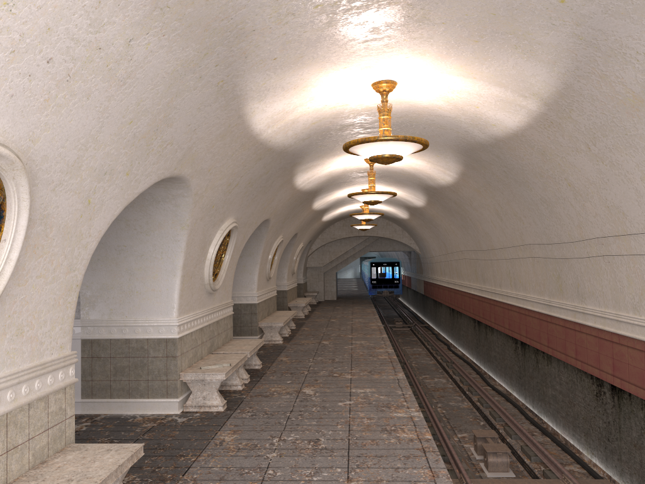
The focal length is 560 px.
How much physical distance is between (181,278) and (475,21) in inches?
185

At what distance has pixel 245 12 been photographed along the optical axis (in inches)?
159

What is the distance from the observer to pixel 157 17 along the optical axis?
347 cm

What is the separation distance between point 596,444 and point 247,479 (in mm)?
5435

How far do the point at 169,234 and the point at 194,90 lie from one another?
2.80 m

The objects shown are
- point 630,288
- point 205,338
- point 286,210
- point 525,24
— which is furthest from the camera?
point 286,210

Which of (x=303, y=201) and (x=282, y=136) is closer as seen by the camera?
(x=282, y=136)

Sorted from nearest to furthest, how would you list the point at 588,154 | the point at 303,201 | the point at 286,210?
1. the point at 588,154
2. the point at 286,210
3. the point at 303,201

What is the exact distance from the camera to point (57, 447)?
4.30 metres

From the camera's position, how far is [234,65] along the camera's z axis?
15.6 ft

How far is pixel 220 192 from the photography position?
749 centimetres

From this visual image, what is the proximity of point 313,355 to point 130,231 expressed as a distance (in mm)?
5570

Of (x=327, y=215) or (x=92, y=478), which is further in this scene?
(x=327, y=215)

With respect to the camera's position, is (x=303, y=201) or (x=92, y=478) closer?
(x=92, y=478)

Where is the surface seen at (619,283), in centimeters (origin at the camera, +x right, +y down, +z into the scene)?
(362, 51, 681)

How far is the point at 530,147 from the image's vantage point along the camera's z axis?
23.4ft

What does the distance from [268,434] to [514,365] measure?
7.35m

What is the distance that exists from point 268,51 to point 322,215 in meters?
14.6

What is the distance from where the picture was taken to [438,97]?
6966 mm

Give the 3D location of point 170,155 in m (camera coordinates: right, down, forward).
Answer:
(-1.44, -0.81, 5.28)

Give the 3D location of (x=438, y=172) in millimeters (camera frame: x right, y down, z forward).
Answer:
(2357, -1411, 11328)

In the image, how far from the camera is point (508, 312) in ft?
39.2

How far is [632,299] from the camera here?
21.4 feet
